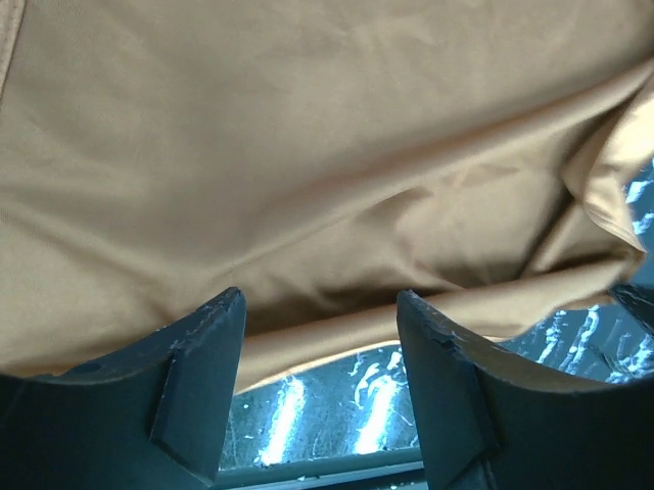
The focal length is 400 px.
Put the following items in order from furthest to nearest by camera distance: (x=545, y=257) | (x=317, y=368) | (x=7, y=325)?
1. (x=545, y=257)
2. (x=317, y=368)
3. (x=7, y=325)

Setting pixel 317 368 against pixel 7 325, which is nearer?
pixel 7 325

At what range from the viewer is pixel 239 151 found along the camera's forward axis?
18.4 centimetres

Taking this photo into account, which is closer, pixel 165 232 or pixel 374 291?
pixel 165 232

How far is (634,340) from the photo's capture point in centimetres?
42.8

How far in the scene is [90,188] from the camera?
166mm

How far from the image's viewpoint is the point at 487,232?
272 millimetres

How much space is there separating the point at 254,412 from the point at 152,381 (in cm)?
19.7

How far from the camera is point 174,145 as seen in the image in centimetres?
17.2

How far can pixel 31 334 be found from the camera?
0.584 feet

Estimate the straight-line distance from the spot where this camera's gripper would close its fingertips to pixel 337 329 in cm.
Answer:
7.7

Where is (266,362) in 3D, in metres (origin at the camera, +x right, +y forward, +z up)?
(-0.034, 0.215, -0.062)

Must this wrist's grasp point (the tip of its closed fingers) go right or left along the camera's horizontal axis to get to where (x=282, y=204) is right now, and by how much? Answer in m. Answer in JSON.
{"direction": "left", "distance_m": 0.021}

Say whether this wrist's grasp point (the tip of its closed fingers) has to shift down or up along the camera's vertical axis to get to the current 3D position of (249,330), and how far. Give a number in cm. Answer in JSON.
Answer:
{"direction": "down", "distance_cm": 2.7}

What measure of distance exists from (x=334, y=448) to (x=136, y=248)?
20.8 cm

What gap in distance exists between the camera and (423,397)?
114 millimetres

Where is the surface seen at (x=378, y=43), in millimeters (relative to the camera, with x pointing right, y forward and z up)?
(24, 192, 100)

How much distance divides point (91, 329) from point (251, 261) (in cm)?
8.2

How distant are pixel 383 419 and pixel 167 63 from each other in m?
0.273

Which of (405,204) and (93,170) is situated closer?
(93,170)

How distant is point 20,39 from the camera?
14.0 centimetres

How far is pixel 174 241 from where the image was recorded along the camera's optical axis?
18.8 centimetres

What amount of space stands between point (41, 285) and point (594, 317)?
43.3 centimetres

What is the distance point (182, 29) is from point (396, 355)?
0.232 meters

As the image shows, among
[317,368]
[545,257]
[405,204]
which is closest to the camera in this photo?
[405,204]

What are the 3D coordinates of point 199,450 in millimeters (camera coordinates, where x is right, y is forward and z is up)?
(-32, 97, -50)

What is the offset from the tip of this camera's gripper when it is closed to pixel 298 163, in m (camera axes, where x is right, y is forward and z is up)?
(-0.013, 0.049, 0.062)
